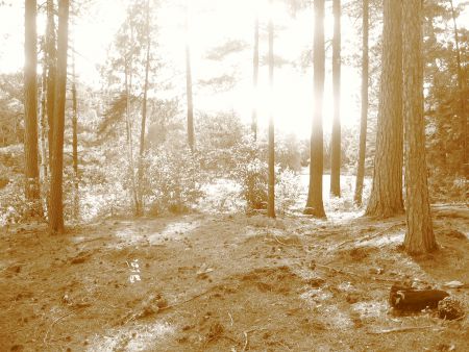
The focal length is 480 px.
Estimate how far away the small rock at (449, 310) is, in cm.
562.5
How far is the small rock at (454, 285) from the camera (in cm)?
652.0
